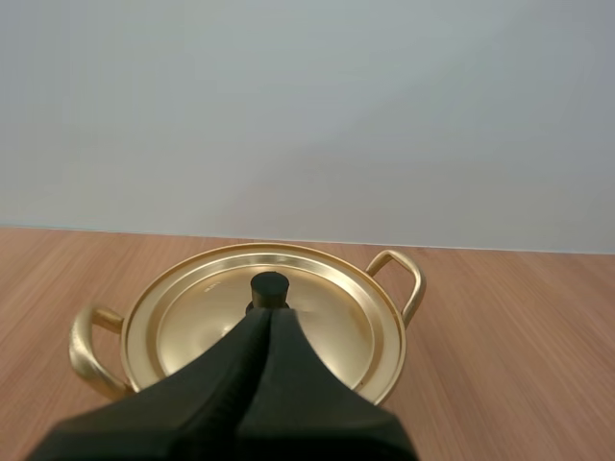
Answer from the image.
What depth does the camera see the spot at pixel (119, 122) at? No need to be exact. 0.36 metres
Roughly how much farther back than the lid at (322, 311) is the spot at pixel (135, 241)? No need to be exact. 0.16 metres
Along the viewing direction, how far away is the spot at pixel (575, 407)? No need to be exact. 0.28 metres
